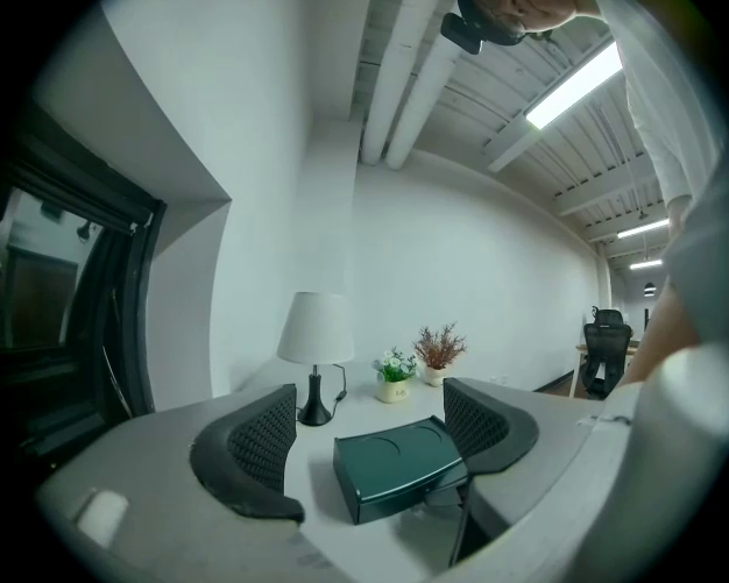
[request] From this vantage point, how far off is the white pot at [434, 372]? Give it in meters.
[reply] Maybe 0.675 meters.
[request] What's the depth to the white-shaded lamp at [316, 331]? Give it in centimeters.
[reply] Close to 38.3 centimeters.
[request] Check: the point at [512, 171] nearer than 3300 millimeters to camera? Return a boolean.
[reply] True
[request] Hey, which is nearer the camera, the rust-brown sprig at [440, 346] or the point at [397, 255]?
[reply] That's the rust-brown sprig at [440, 346].
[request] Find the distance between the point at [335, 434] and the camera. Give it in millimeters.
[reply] Close to 369 millimeters.
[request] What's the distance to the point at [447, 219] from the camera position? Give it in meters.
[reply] Depth: 1.405 meters.
